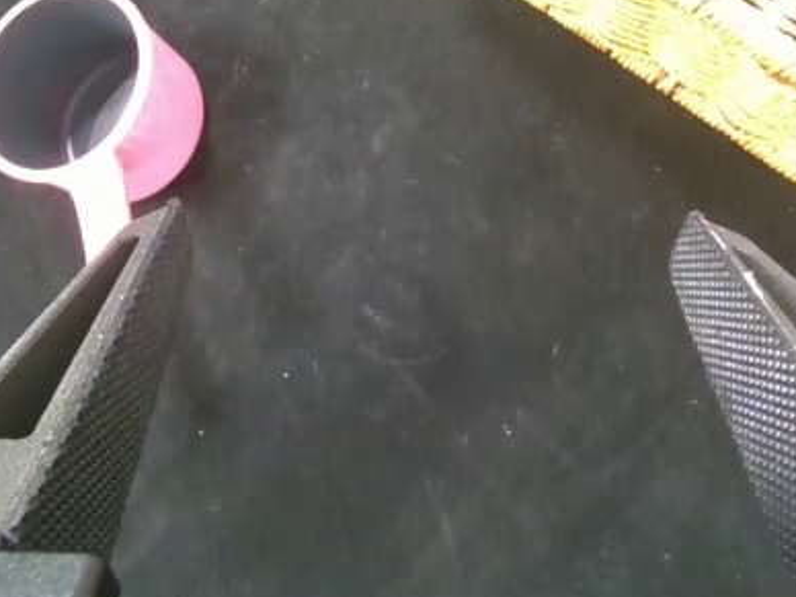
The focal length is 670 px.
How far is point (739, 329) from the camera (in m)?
0.099
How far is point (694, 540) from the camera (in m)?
0.231
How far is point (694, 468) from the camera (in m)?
0.235
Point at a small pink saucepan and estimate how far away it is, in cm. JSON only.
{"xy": [83, 97], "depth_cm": 33.9}
